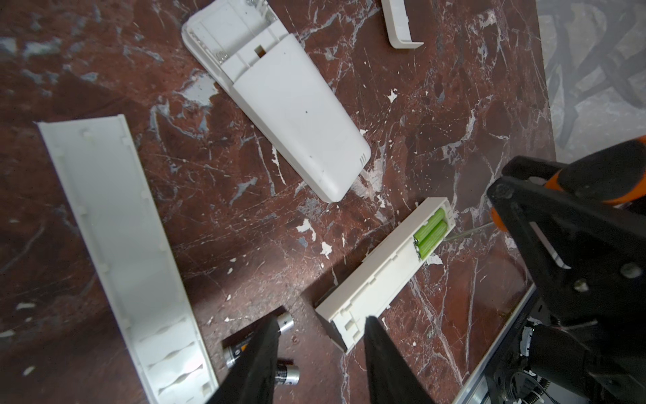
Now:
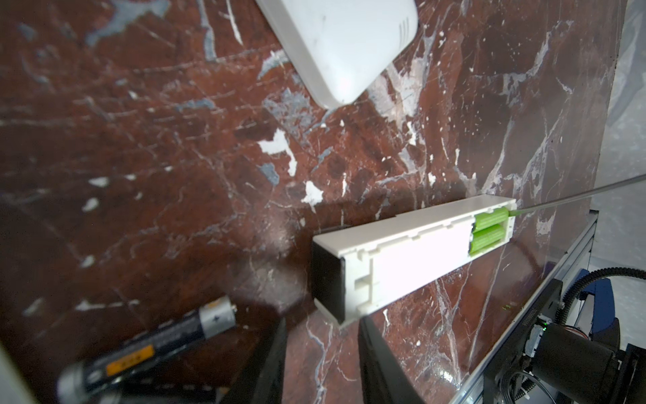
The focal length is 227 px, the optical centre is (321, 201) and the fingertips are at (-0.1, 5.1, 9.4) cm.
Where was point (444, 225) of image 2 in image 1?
[391, 258]
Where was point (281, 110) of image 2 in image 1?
[305, 209]
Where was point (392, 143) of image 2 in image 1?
[369, 210]
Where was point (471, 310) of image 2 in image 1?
[457, 317]
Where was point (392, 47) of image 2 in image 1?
[358, 168]
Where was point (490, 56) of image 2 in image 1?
[428, 140]
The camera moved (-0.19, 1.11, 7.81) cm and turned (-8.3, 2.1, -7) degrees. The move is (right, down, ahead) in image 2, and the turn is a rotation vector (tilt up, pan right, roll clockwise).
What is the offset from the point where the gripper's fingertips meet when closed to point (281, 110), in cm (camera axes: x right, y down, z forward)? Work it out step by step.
In image 1: (305, 209)
Lens distortion: small, but non-square pixels can throw off triangulation
Depth by eye ≈ 8.3 cm
Right of the camera ≈ -1.5 cm
Down from the camera ≈ -3.1 cm
Offset = (right, down, depth) - fingertips = (-1.5, -3.1, 8.3) - (-0.1, 5.1, 9.4) = (-1.4, -8.2, -1.1) cm
Between the fingers? no
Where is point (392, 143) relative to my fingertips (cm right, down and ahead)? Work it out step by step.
In image 1: (369, 210)
Lens distortion: small, but non-square pixels can throw off triangulation
Depth by eye ≈ 11.5 cm
Right of the camera ≈ 3.6 cm
Down from the camera ≈ -2.7 cm
Offset = (right, down, depth) - fingertips = (3.6, -2.7, 11.5) - (-0.1, 5.1, 9.4) = (3.7, -7.8, 2.1) cm
Between the fingers? no
